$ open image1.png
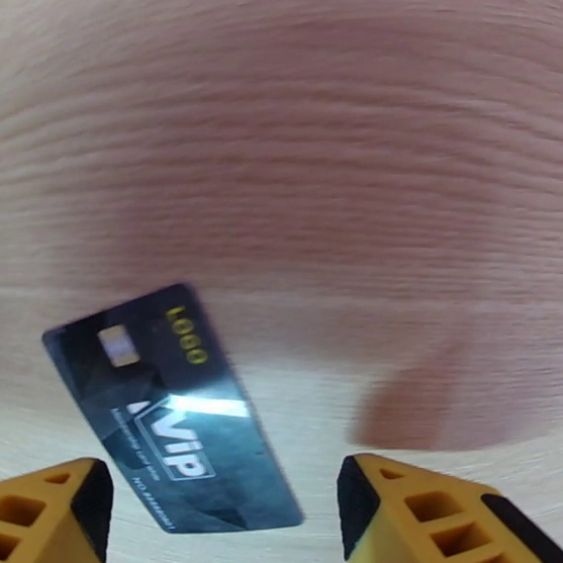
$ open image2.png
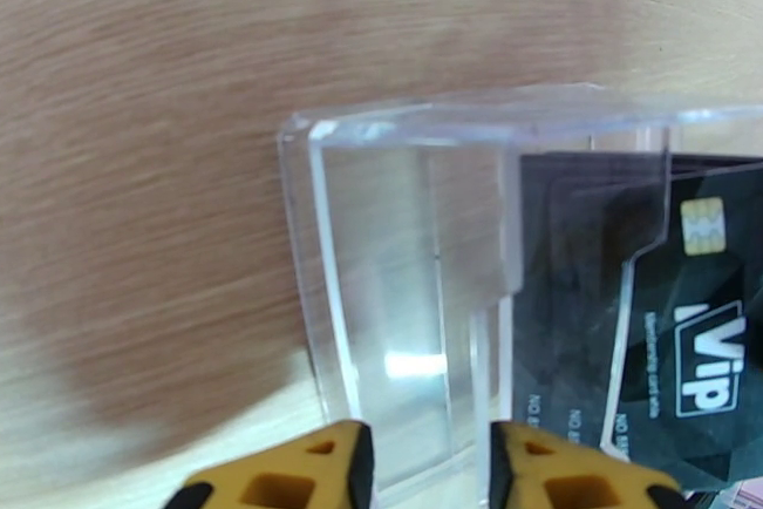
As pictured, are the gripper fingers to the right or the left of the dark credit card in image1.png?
Right.
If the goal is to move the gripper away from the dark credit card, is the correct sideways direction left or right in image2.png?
Left.
